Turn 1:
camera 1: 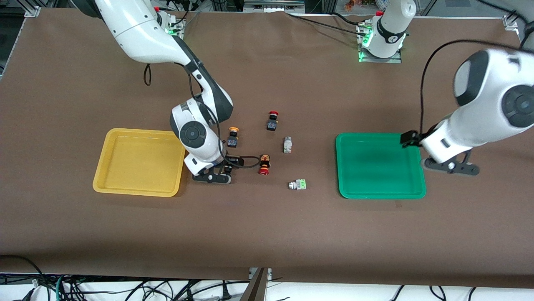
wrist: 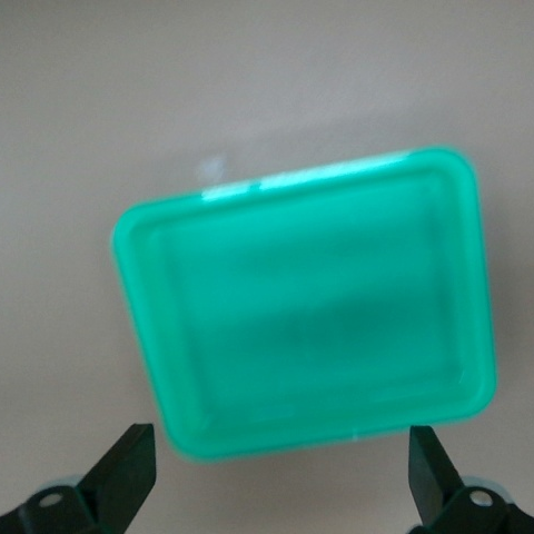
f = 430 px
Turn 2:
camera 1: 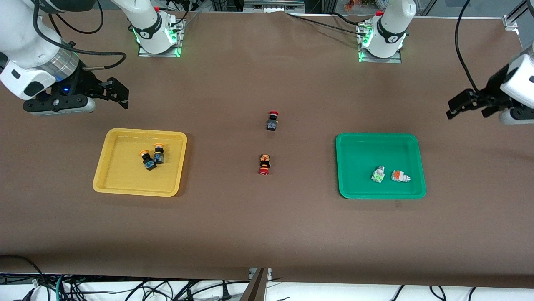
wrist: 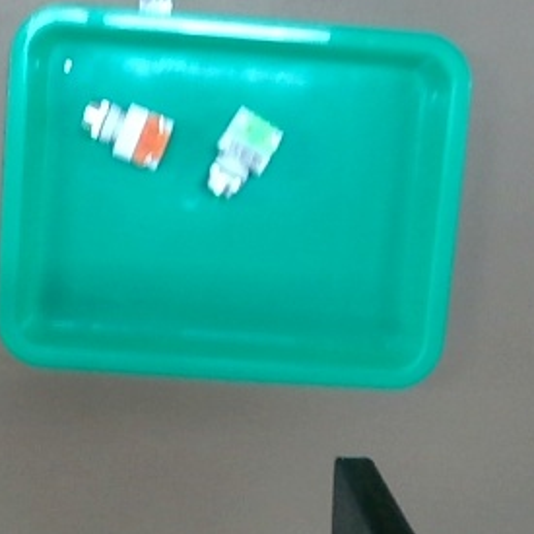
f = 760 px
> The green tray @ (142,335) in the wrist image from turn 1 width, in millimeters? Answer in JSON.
{"result_mm": 330}
